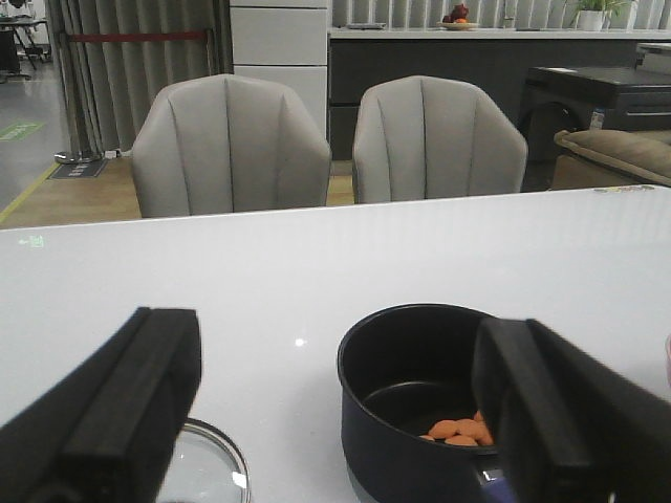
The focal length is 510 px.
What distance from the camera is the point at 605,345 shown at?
0.563 metres

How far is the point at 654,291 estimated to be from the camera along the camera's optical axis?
67.3 centimetres

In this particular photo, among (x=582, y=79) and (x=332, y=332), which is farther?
(x=582, y=79)

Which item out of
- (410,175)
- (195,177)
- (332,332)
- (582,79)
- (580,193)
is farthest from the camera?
(582,79)

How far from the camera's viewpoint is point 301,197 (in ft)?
4.299

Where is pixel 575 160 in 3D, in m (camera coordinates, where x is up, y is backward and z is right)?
(0.233, -1.795, 0.828)

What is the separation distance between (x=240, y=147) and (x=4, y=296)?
2.536 feet

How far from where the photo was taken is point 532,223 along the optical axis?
87.5 centimetres

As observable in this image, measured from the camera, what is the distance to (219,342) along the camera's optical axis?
0.557 metres

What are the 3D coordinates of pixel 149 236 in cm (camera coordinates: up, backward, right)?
(-1.3, -80.0, -29.0)

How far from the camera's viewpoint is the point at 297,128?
4.237 feet

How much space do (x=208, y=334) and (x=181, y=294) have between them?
0.319 ft

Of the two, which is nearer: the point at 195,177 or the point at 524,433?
the point at 524,433

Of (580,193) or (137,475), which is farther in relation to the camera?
(580,193)

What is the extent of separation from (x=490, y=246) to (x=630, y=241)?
22.8 cm

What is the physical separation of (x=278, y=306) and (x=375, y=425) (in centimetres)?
30.0

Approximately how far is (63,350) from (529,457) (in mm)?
562

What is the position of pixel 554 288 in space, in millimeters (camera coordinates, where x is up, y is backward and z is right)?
(-80, -678, 286)

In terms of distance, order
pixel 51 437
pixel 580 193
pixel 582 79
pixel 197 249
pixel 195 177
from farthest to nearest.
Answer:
1. pixel 582 79
2. pixel 195 177
3. pixel 580 193
4. pixel 197 249
5. pixel 51 437

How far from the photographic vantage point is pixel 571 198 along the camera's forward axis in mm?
990

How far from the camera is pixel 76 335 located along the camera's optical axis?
1.853 ft

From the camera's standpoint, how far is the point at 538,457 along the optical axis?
3.14 inches

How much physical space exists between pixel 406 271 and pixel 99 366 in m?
0.643
